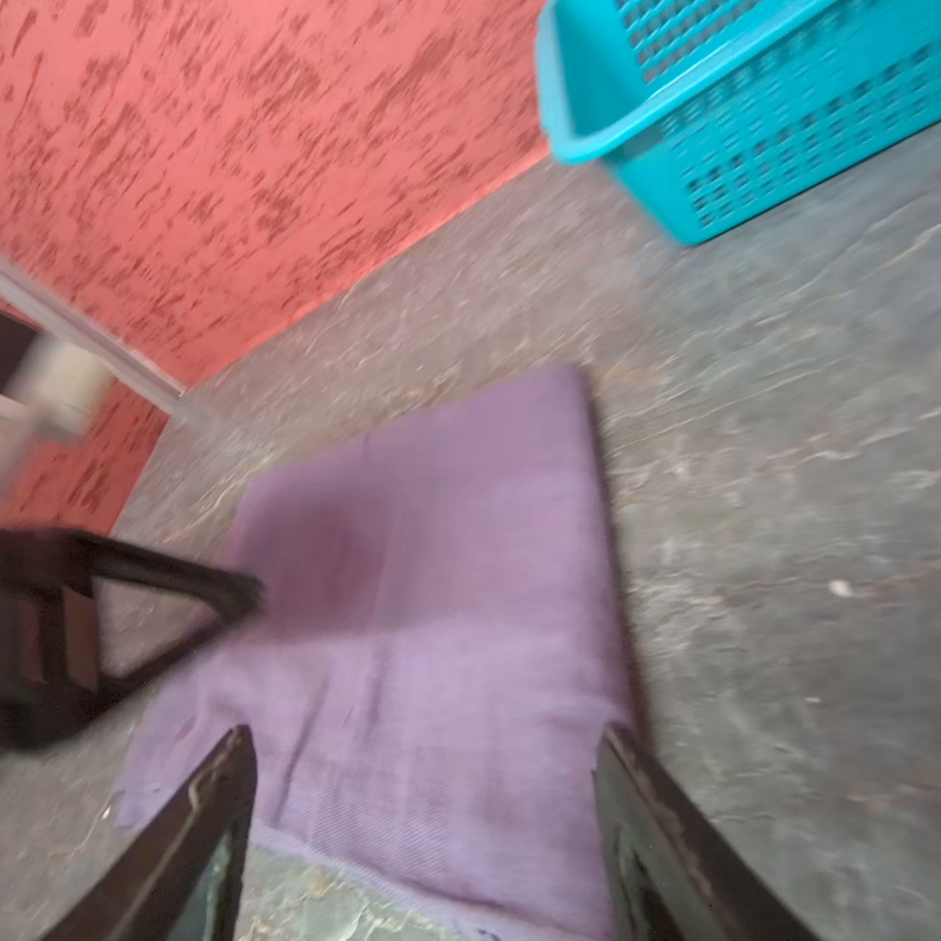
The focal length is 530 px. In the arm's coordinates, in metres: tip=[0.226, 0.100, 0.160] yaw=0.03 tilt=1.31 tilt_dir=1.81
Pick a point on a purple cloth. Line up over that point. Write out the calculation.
Purple cloth: pixel (423, 677)
Where the gripper would land: (684, 875)
Error right in the picture ≈ -0.103 m
Error up in the picture ≈ 0.089 m
Picture right, in the arm's axes = (cos(yaw), sin(yaw)) = (cos(0.03), sin(0.03)) = (1.000, 0.030)
Picture up, in the arm's axes = (-sin(yaw), cos(yaw)) = (-0.030, 1.000)
Move = error right × picture right + error up × picture up = -0.103 × (1.000, 0.030) + 0.089 × (-0.030, 1.000) = (-0.106, 0.086) m
Target = tip + move = (0.226, 0.100) + (-0.106, 0.086) = (0.120, 0.186) m
Distance to move = √((-0.106)² + 0.086²) = 0.136 m
Lined up to begin with (within 0.02 m)? 0.136 ≥ 0.02, so no
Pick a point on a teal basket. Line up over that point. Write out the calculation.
Teal basket: pixel (727, 103)
Where the gripper would land: (684, 875)
Error right in the picture ≈ 0.140 m
Error up in the picture ≈ 0.254 m
Picture right, in the arm's axes = (cos(yaw), sin(yaw)) = (cos(0.03), sin(0.03)) = (1.000, 0.030)
Picture up, in the arm's axes = (-sin(yaw), cos(yaw)) = (-0.030, 1.000)
Move = error right × picture right + error up × picture up = 0.140 × (1.000, 0.030) + 0.254 × (-0.030, 1.000) = (0.132, 0.258) m
Target = tip + move = (0.226, 0.100) + (0.132, 0.258) = (0.358, 0.358) m
Distance to move = √(0.132² + 0.258²) = 0.290 m
Lined up to begin with (within 0.02 m)? 0.290 ≥ 0.02, so no
